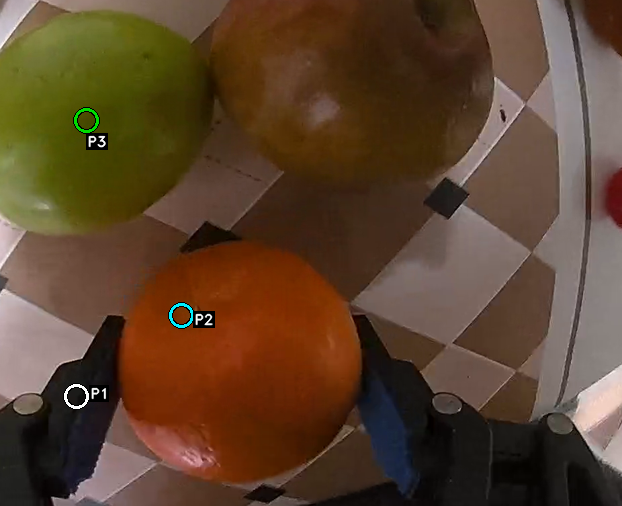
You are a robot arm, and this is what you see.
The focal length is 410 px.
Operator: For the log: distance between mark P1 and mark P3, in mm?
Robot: 56
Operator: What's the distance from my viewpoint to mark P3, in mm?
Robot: 65
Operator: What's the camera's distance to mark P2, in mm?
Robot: 84
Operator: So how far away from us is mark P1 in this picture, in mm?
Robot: 72
